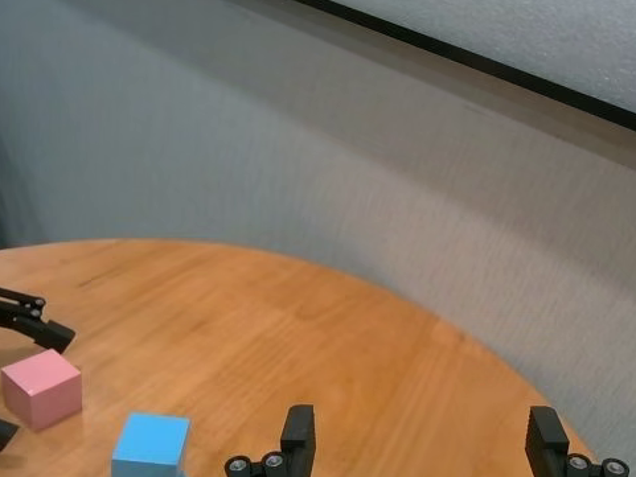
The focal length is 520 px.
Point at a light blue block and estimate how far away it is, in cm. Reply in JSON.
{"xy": [147, 455], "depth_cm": 24.8}
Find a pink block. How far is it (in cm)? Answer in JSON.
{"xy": [41, 386], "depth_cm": 29.9}
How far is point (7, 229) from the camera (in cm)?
116.2
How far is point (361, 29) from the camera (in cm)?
50.6
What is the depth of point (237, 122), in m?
0.641
